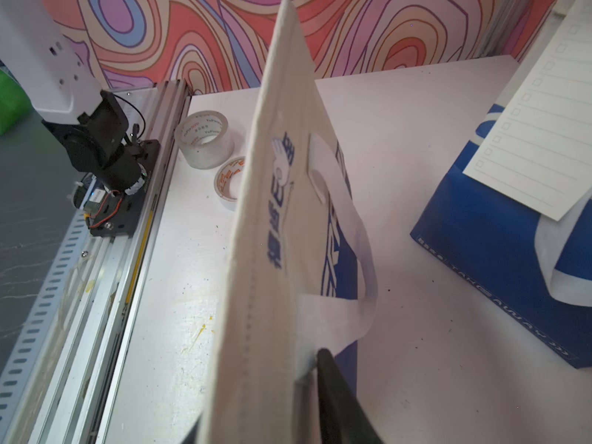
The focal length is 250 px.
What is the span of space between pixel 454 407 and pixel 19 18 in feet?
1.866

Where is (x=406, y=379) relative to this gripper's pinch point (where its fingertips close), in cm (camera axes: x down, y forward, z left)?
(10.8, 18.0, -12.2)

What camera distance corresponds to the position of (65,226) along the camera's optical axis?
15.94 inches

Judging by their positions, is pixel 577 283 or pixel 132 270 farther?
pixel 132 270

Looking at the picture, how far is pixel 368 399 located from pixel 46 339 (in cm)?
41.1

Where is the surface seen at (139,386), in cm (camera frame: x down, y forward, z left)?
(18.0, 28.3, 18.4)

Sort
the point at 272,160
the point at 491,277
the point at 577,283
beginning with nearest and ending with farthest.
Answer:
the point at 272,160 < the point at 577,283 < the point at 491,277

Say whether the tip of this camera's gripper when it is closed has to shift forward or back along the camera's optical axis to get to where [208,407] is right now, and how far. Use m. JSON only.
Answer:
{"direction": "back", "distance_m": 0.050}

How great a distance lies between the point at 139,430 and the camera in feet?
0.859

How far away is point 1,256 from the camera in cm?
38.3

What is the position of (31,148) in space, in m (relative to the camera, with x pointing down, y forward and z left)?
(-0.152, 0.517, 0.583)

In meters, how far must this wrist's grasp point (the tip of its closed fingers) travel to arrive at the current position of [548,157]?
0.234

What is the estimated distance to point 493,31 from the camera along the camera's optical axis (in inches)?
22.55

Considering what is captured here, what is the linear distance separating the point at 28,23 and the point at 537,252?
1.709ft

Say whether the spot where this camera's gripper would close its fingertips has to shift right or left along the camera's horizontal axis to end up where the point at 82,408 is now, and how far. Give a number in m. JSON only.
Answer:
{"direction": "left", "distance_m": 0.242}

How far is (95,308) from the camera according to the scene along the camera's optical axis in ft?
1.091

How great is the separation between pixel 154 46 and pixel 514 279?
2.420 ft

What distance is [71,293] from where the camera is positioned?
344 mm

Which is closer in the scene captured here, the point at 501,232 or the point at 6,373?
the point at 501,232

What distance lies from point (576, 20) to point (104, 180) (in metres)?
0.534

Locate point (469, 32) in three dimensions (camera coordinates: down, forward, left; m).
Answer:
(-0.404, 0.585, -0.393)

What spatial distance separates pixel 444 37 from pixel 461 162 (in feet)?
1.731

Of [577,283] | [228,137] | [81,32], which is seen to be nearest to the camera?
[577,283]

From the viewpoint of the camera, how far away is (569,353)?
0.270 metres

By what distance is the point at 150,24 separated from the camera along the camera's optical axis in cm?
50.7

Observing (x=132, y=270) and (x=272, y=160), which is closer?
(x=272, y=160)

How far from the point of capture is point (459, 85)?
20.42 inches
